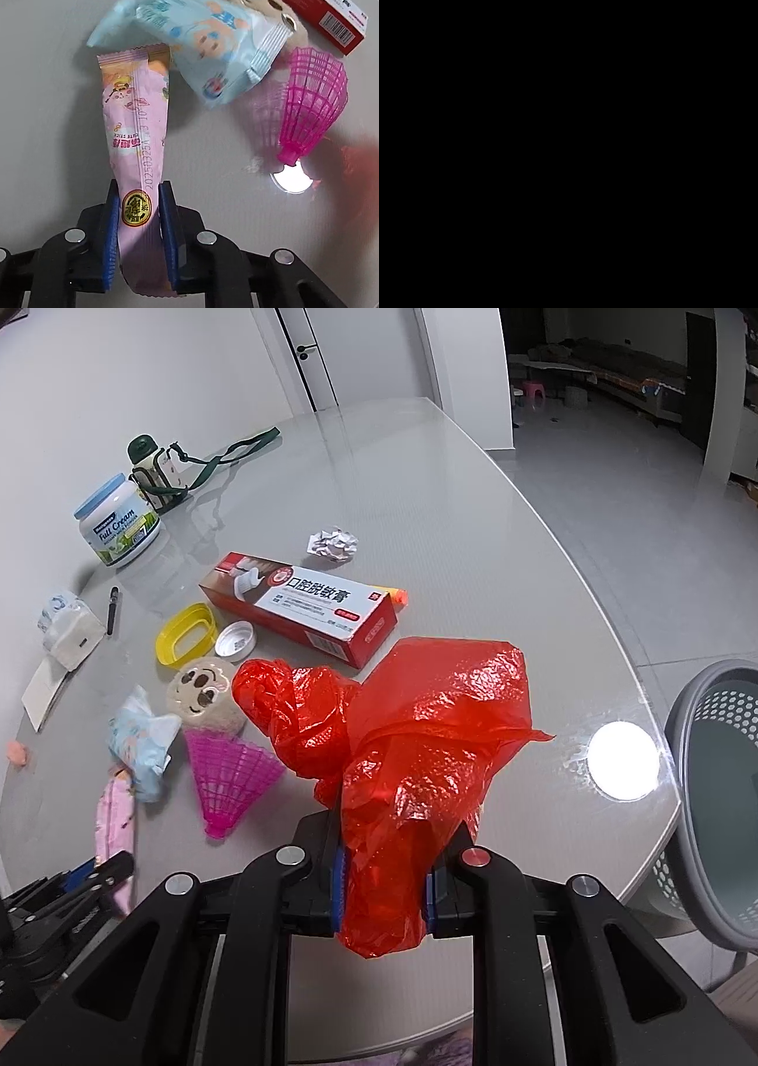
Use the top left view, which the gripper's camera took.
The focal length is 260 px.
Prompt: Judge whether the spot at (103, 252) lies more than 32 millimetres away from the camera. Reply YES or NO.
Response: YES.

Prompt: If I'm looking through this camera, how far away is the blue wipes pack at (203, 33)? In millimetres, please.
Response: Approx. 124 millimetres.

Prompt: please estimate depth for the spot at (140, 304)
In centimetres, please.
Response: Approx. 12.9 centimetres.

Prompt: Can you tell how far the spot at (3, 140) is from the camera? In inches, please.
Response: Approx. 5.2 inches.

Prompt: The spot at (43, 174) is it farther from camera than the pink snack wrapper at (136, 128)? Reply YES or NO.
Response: YES.

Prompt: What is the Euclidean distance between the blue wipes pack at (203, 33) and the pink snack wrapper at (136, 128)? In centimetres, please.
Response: Approx. 6.3 centimetres.

